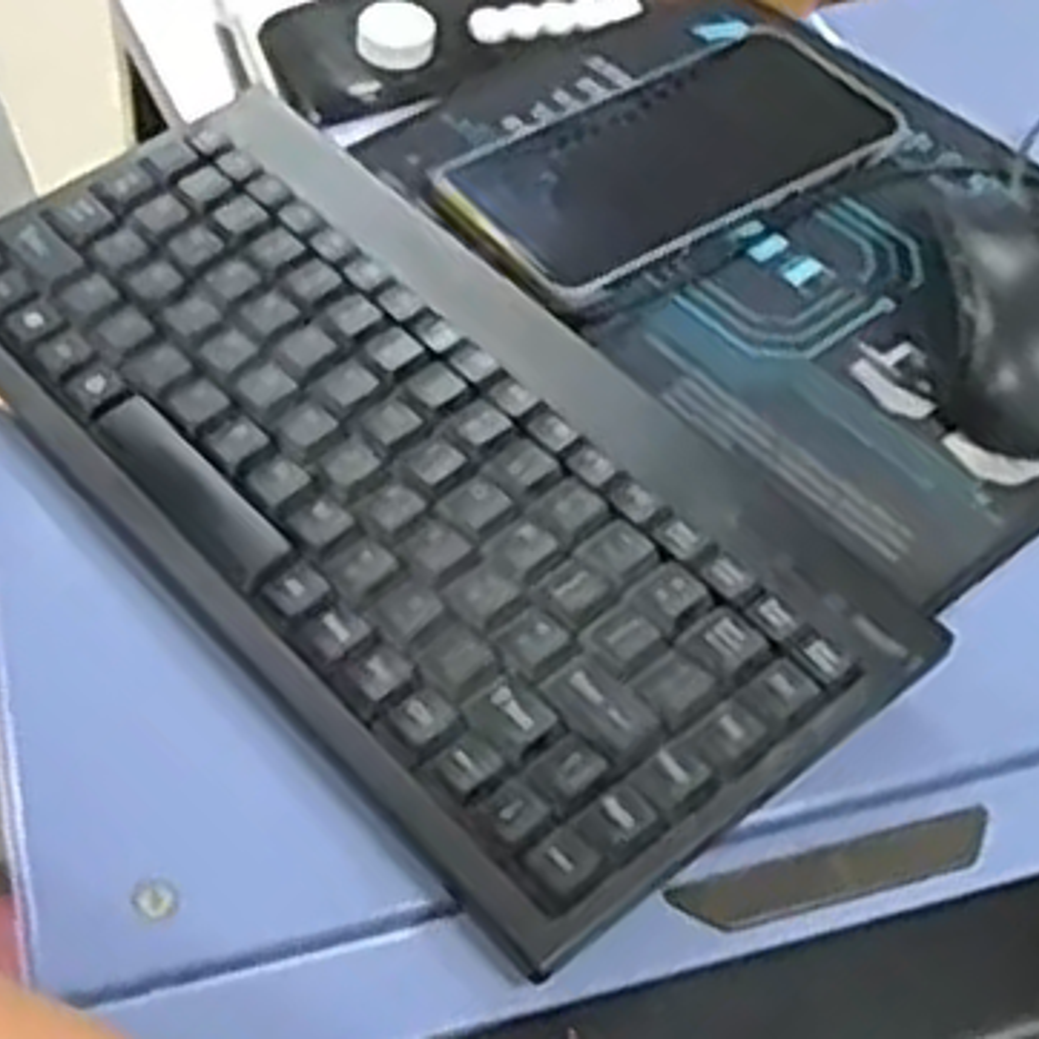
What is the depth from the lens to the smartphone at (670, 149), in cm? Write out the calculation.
Edges: (493, 255), (853, 74)
True size parallel to the image plane ≈ 14.0 cm
Size in pixels = √((853 - 493)² + (255 - 74)²) = 403 px
Focal length ≈ 1740 px
Depth = focal length × true size / size in pixels = 1740 × 14.0 / 403 = 60.4 cm
